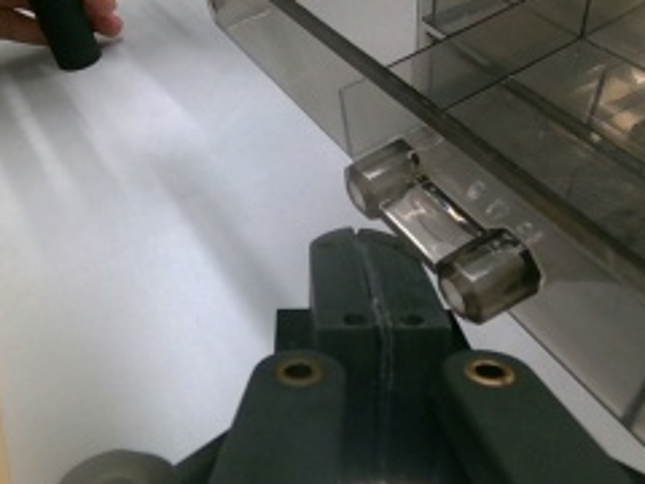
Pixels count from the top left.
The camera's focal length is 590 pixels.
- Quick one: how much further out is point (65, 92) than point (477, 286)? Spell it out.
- two hundred three millimetres
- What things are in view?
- A dark gripper, a see-through plastic container with a handle, a white surface, and a hand with a black cylindrical object.
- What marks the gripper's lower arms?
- Each one has a round hole with a brass-coloured ring around it.
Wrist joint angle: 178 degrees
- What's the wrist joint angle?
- The wrist joint angle is 178 degrees.
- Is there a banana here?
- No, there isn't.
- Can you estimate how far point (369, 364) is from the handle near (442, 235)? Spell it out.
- thirty millimetres
